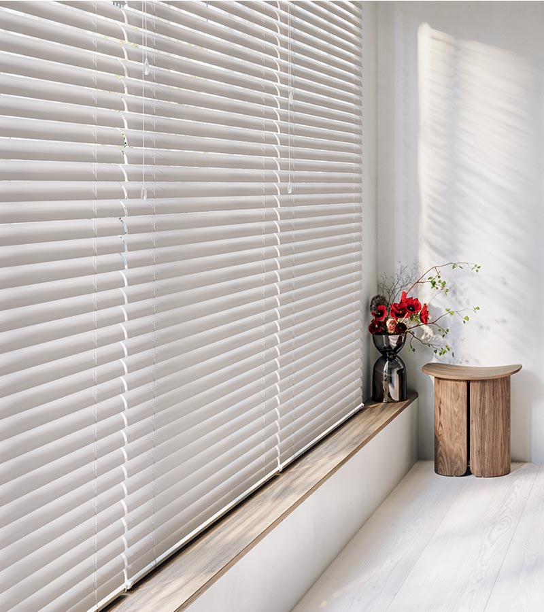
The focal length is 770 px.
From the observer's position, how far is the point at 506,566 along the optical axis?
8.49ft

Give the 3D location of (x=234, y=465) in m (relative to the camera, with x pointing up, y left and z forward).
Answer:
(-0.46, 0.11, 2.23)

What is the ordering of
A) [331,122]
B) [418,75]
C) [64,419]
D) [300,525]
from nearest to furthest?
[64,419] < [300,525] < [331,122] < [418,75]

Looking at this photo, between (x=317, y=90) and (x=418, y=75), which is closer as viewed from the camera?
(x=317, y=90)

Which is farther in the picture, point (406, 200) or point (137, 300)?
point (406, 200)

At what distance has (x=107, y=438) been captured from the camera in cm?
162

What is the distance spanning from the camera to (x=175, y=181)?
1.85 metres

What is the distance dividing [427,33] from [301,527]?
8.08 ft

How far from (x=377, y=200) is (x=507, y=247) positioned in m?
0.67

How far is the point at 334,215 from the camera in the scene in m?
3.07

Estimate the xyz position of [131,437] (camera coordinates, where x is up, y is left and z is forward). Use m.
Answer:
(-0.29, 0.31, 1.70)

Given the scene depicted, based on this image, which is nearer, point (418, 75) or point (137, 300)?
point (137, 300)

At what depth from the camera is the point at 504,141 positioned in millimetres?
3635

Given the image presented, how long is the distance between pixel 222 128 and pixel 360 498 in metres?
1.59

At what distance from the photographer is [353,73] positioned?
3256mm

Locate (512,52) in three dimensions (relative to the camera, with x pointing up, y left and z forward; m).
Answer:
(1.18, -1.12, 3.59)

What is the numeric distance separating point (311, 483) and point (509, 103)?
2.13 metres

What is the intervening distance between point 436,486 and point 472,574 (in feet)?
2.91

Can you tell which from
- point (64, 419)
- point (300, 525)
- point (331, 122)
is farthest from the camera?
point (331, 122)

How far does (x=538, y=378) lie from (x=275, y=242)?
1.86 m

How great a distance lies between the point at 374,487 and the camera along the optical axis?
3.15m

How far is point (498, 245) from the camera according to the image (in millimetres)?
3689

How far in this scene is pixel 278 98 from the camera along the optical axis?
2.44 metres
